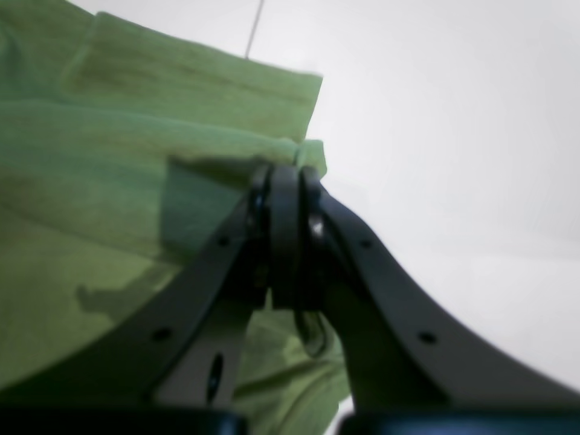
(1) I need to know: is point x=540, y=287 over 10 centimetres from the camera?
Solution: Yep
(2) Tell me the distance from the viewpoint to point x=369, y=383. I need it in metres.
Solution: Somewhere near 0.07 metres.
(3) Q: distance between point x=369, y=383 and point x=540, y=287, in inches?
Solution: Straight line: 10 inches.
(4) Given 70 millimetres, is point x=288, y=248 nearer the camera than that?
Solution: Nope
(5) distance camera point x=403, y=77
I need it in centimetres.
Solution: 20 centimetres.
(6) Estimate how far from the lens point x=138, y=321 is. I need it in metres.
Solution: 0.06 metres or so.
